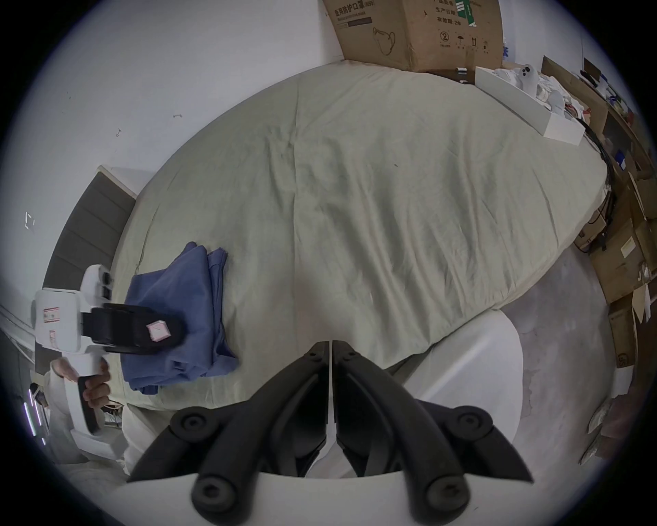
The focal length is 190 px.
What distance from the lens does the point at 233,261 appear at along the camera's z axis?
0.231 meters

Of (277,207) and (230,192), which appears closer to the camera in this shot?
(277,207)

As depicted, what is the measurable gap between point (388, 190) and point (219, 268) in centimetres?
22.5

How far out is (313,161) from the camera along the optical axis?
0.260m

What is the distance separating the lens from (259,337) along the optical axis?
18.2 cm

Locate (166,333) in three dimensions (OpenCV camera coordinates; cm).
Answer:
(-17.1, 7.4, 14.9)

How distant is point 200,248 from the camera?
22.4cm

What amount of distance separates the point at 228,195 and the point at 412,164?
293 millimetres

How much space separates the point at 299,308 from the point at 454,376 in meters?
0.148

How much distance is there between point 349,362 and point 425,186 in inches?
7.80

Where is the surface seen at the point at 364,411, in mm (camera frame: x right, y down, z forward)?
(14, 59, 62)

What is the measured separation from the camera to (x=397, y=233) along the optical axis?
179 mm

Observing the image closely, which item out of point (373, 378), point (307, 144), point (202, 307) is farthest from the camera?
point (307, 144)

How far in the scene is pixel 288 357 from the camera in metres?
0.166

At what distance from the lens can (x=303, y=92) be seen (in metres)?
0.446

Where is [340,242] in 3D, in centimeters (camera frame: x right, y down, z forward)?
(1.2, -2.1, 19.3)

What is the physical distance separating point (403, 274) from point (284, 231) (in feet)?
0.453

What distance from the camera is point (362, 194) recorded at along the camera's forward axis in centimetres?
20.9

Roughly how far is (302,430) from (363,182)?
0.233 m

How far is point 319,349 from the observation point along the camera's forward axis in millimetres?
98

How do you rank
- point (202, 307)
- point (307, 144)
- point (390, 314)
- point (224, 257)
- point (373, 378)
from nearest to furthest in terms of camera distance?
point (373, 378), point (390, 314), point (202, 307), point (224, 257), point (307, 144)

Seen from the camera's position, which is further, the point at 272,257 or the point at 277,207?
the point at 277,207

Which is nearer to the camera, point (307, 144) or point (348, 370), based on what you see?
point (348, 370)
